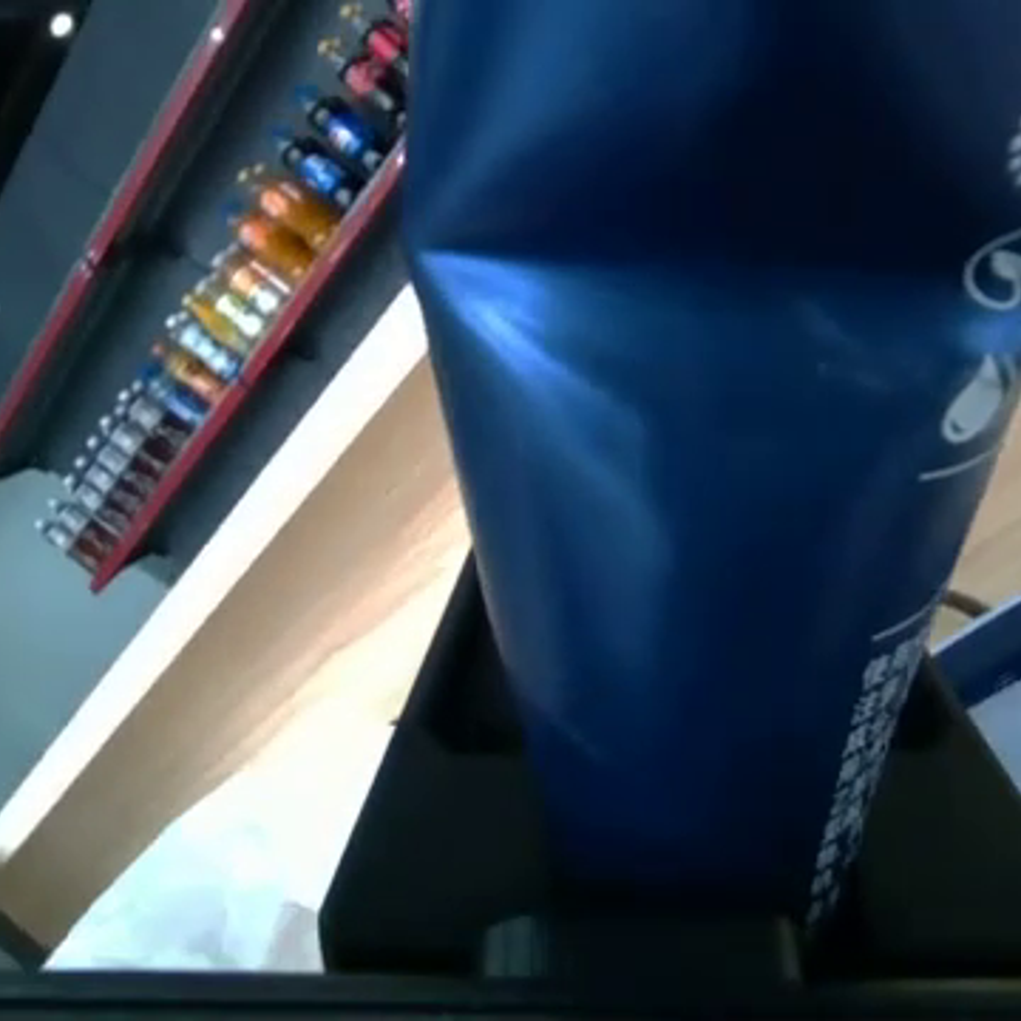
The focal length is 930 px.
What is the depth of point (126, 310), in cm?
194.9
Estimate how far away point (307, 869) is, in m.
0.338
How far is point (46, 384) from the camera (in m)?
2.008
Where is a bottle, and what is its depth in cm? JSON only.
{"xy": [347, 131], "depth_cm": 170.7}
